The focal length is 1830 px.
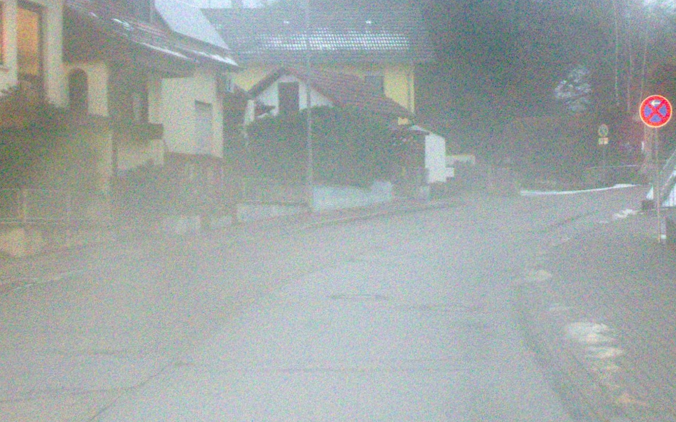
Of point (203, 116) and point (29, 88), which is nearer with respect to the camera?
point (29, 88)

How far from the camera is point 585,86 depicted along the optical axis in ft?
112

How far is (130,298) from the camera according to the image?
72.0 ft

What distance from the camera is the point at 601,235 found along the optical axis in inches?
1346

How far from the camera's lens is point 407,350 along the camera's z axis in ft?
53.3

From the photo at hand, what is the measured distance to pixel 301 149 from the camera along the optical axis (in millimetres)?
51414

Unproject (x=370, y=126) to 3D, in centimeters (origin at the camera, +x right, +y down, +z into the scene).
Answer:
(99, -254, 5523)

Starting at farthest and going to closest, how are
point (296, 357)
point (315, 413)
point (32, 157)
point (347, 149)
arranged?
point (347, 149) → point (32, 157) → point (296, 357) → point (315, 413)

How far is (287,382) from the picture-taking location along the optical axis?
14.1 meters

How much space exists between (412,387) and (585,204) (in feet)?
69.1

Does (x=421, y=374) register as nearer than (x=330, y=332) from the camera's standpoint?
Yes

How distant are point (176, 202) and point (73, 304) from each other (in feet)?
64.3

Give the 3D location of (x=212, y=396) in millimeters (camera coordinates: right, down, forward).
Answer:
(-888, 1306, 12912)

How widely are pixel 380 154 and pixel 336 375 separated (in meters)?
43.2

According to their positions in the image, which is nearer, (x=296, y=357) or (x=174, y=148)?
(x=296, y=357)

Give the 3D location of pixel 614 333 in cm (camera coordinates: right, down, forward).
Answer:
(263, 116, 1740)

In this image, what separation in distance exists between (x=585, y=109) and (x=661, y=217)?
2442 mm

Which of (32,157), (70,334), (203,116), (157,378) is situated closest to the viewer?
(157,378)

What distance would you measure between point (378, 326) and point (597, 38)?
16777 millimetres

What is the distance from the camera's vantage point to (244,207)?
45575 millimetres

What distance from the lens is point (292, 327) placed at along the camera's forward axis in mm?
18491

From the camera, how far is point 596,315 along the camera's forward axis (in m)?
19.4

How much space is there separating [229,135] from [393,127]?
866 centimetres
